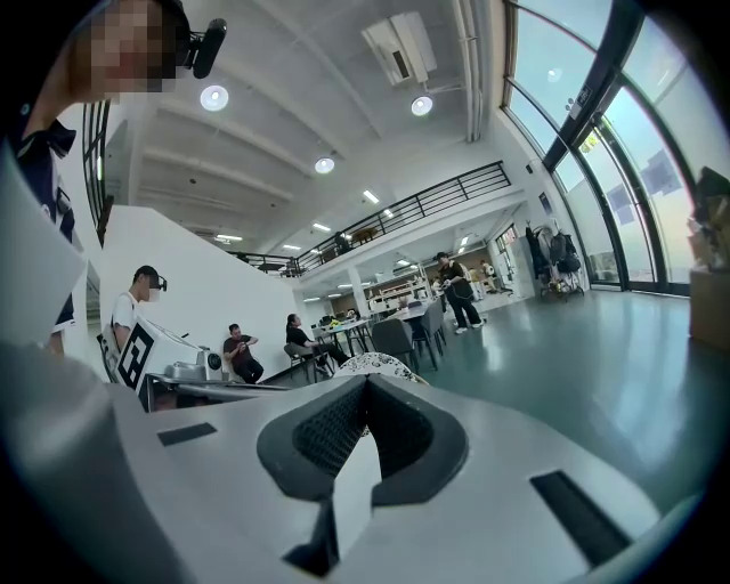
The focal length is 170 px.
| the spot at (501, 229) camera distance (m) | 4.6 |
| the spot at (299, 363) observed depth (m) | 3.5 |
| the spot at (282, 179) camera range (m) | 4.5 |
